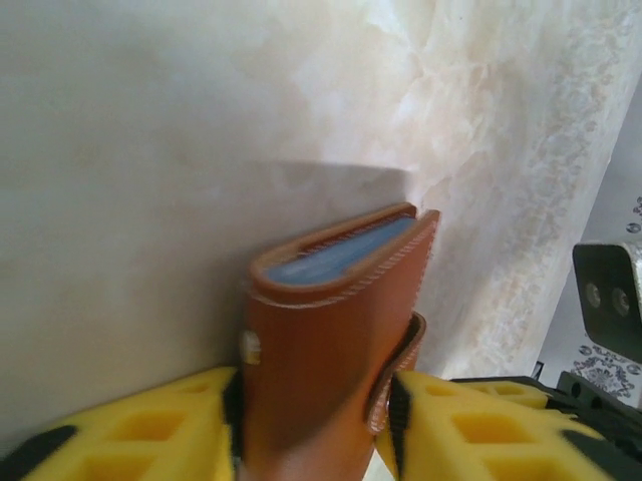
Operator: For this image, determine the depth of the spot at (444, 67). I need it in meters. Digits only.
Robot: 0.124
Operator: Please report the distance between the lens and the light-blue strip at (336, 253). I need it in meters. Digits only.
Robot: 0.091
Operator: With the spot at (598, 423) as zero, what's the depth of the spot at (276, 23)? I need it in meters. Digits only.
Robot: -0.052
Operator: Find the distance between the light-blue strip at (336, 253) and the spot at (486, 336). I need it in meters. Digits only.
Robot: 0.220
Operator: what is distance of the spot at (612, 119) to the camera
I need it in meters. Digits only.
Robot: 0.389
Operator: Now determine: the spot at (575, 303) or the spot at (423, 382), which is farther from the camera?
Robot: spot at (575, 303)
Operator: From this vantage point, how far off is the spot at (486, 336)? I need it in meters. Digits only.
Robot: 0.270
